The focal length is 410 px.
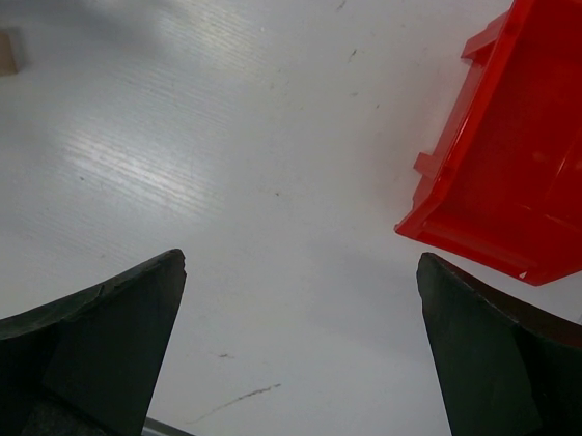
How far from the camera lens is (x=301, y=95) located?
31.5cm

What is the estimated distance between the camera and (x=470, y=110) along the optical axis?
0.235 metres

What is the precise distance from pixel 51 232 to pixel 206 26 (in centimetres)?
21.9

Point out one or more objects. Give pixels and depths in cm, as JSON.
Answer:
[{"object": "red bin", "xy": [541, 140], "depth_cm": 30.4}]

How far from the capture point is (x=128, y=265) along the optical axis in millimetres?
361

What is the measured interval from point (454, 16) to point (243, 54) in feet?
0.530

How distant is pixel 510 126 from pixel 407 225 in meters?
0.116

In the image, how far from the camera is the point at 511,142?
307 mm

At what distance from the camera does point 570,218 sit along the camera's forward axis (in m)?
0.307

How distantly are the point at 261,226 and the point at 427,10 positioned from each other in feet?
0.690

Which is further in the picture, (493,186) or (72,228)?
(72,228)

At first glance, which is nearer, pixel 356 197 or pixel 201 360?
pixel 356 197

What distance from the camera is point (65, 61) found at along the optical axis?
0.326m

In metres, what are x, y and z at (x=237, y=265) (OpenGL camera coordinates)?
(-0.046, -0.041, -0.352)

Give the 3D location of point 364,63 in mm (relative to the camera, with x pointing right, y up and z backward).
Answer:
(56, 118, -306)

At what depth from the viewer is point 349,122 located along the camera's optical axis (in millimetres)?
317

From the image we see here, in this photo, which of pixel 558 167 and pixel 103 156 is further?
pixel 103 156

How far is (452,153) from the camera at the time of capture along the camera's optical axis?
0.241 m
